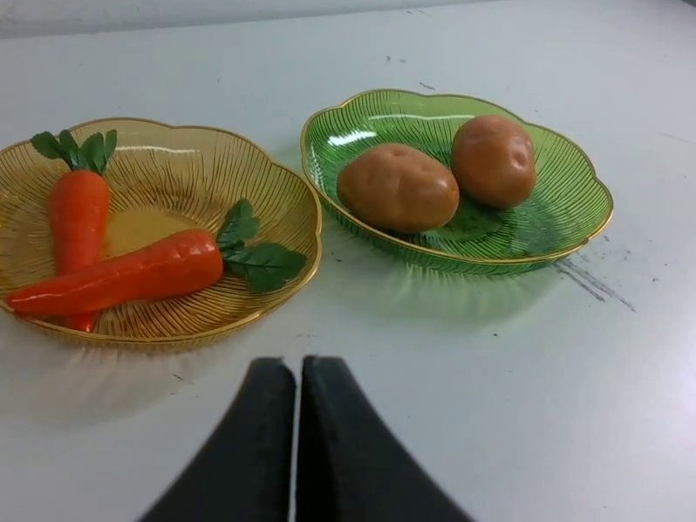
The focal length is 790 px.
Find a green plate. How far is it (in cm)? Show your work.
Pixel: (494, 241)
Edges: (303, 170), (612, 197)
Span in the image = √((612 - 303)² + (197 - 170)²) = 310 px
Physical span ≈ 24.9 cm
Depth = focal length · physical span / span in the image = 790 · 24.9 / 310 = 63.5 cm
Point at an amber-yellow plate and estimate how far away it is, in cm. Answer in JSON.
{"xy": [184, 171], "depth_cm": 61.4}
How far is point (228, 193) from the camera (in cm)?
60.5
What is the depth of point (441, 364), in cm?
51.7
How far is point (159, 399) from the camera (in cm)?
46.4
